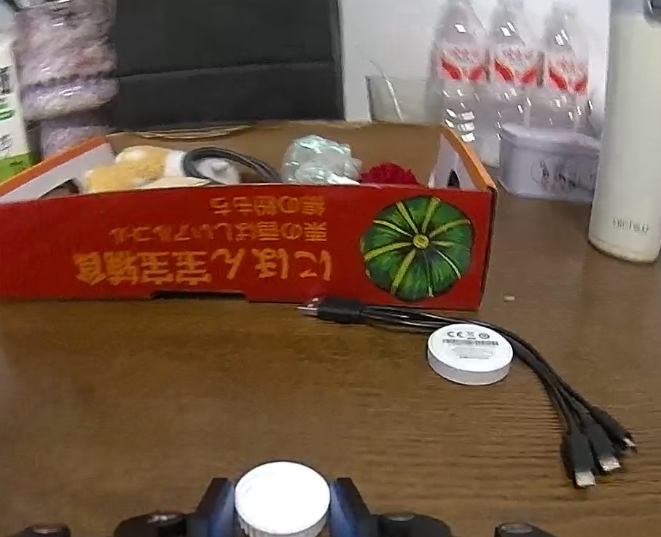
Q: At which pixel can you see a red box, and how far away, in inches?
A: (229, 261), 11.4 inches
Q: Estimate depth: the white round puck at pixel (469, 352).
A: Looking through the camera, the white round puck at pixel (469, 352) is about 9.4 inches away.
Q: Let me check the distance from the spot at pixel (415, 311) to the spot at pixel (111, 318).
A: Measured in 3D, the distance from the spot at pixel (415, 311) to the spot at pixel (111, 318) is 6.6 inches.
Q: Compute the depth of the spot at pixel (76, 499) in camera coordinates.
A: The distance from the camera to the spot at pixel (76, 499) is 6.5 inches.
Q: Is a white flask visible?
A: yes
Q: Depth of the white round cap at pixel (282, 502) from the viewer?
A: The depth of the white round cap at pixel (282, 502) is 4.8 inches.
